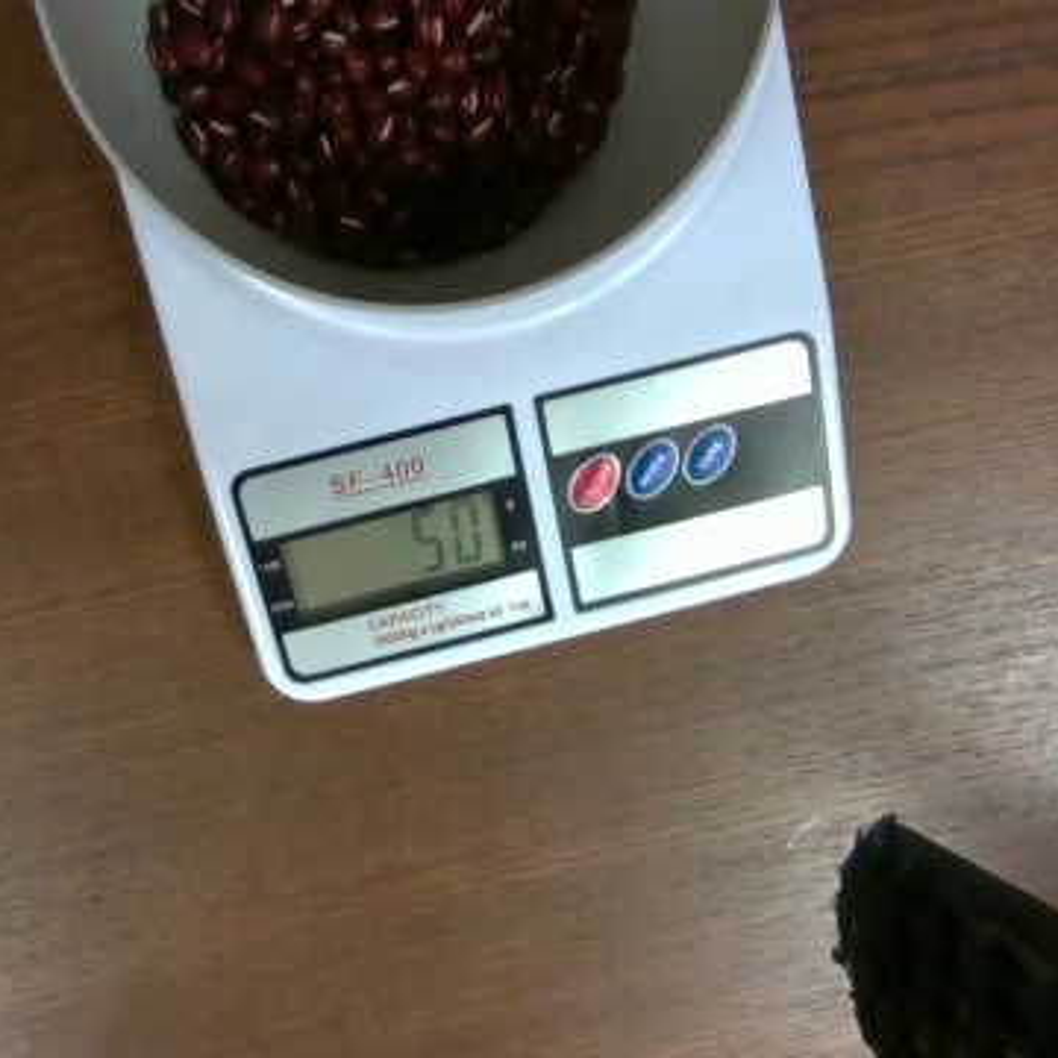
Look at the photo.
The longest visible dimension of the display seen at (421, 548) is 0.051 metres.
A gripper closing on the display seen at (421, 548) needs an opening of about 0.017 metres.
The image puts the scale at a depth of 0.226 metres.
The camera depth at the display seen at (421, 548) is 0.231 metres.
